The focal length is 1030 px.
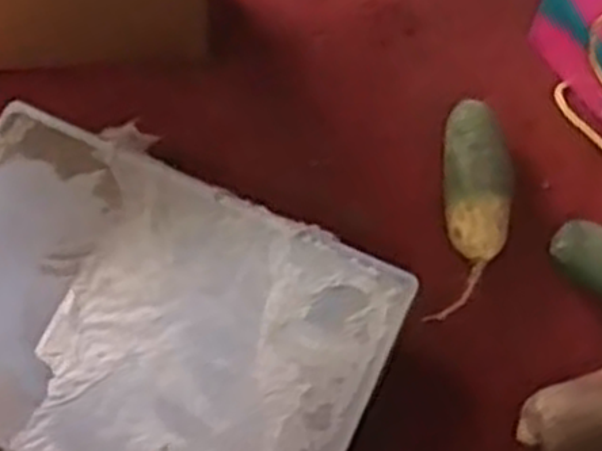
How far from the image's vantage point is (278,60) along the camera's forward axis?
0.931 m

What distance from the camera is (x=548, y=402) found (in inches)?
29.58

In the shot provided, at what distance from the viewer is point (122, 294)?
0.721m

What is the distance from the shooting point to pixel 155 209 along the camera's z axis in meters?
0.748

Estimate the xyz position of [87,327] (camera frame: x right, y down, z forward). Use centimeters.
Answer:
(-14.6, 7.0, 71.0)

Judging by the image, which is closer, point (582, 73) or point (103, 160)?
point (103, 160)

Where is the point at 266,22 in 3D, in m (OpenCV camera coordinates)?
(-0.032, -0.188, 0.951)

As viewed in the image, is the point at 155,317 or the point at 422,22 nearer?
the point at 155,317

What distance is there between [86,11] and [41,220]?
7.04 inches

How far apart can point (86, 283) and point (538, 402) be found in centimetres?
33.9

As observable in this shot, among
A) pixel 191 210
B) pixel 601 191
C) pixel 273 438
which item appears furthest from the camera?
pixel 601 191

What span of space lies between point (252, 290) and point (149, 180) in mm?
114

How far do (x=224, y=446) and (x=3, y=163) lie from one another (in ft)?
0.876

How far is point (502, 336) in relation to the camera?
31.75 inches

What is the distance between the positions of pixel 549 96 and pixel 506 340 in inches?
9.92

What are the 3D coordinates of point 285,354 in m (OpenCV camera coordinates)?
(-0.011, 0.088, 0.708)

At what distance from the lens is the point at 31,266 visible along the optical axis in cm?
72.6

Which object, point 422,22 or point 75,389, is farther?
point 422,22

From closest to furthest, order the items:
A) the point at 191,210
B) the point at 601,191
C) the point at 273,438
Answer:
1. the point at 273,438
2. the point at 191,210
3. the point at 601,191

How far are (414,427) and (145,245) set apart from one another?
0.242 meters

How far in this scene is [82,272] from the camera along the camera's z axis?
2.381ft

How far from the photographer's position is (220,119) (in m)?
0.890

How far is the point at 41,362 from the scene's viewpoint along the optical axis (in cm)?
69.7
